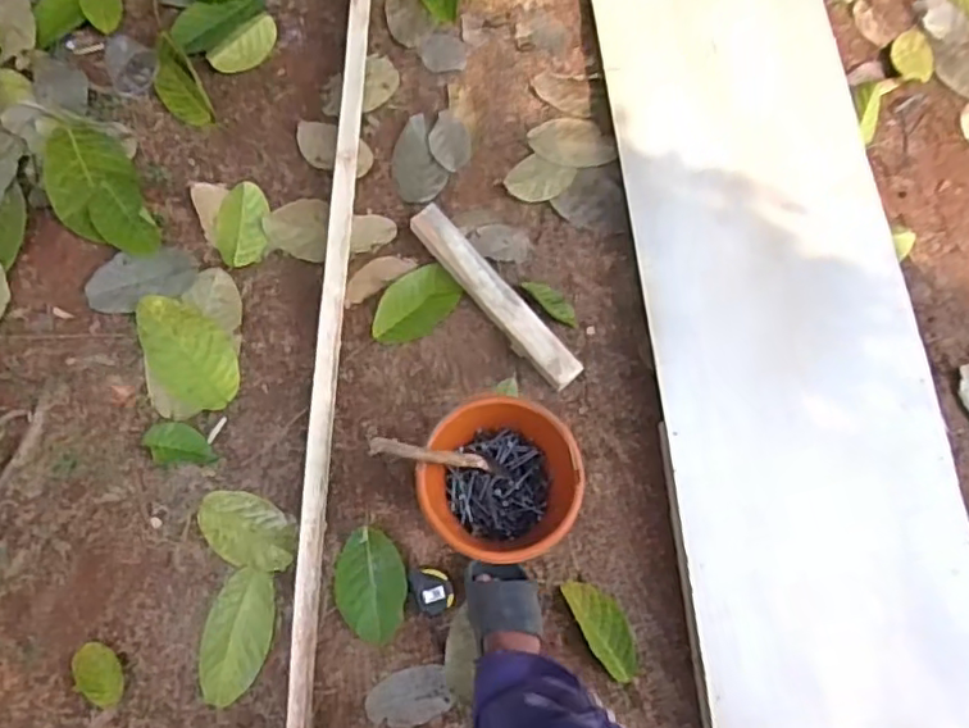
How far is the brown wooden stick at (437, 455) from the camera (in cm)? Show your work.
Opposite edges: (369, 444), (491, 464)
True span: about 19.2 cm
Span in pixels = sqrt((491 - 369)^2 + (464 - 444)^2) = 124 px
Focal length: about 750 px
Depth = focal length * true span / span in pixels = 750 * 19.2 / 124 = 116.1 cm
